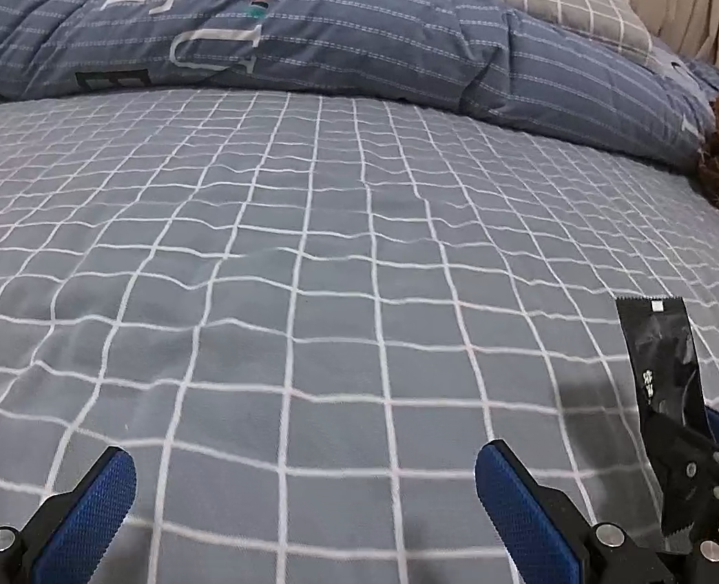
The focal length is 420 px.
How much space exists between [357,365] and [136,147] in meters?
0.381

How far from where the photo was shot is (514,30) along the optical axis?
1.887 feet

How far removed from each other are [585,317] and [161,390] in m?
0.272

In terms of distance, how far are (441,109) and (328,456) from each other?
0.633 metres

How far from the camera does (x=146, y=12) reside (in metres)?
0.526

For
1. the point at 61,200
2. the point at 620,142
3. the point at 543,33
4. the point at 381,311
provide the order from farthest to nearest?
the point at 620,142
the point at 543,33
the point at 61,200
the point at 381,311

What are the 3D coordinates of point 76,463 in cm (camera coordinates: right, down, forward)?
(-11.6, 6.9, 13.6)

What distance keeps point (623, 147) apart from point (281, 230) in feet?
2.465

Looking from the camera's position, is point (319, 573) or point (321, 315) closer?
point (319, 573)

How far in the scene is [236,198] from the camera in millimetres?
331

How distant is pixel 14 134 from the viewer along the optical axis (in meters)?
0.457

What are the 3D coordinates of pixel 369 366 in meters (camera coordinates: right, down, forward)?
(0.005, 0.038, 0.212)

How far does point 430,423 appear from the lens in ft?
0.629

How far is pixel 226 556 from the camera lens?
0.422 feet

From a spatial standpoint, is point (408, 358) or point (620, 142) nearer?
point (408, 358)

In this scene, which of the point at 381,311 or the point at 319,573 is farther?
the point at 381,311

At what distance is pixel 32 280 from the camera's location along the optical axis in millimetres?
217

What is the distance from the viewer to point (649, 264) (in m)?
0.370

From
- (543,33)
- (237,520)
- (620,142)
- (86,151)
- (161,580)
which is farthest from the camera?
(620,142)

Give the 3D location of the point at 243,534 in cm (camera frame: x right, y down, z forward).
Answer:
(-4.2, 9.2, 13.7)

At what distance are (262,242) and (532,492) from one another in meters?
0.240

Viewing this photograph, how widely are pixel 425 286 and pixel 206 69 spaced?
562 mm

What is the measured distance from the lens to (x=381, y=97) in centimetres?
64.1
